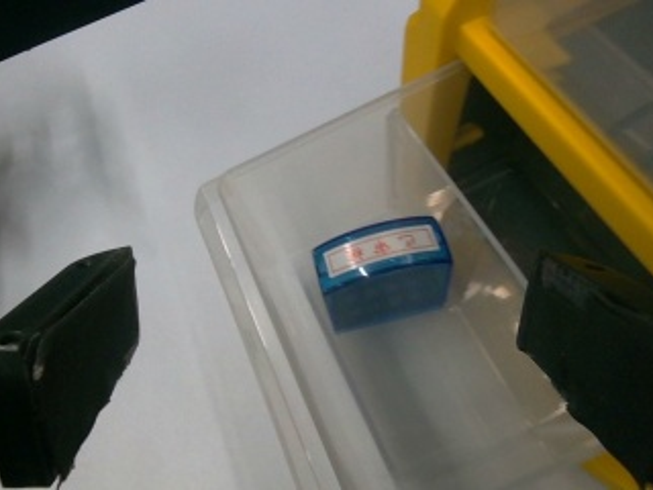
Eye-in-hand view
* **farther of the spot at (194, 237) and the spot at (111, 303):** the spot at (194, 237)
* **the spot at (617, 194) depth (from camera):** 12.0 centimetres
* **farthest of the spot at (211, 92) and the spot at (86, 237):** the spot at (211, 92)
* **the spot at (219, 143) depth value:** 28.8 centimetres
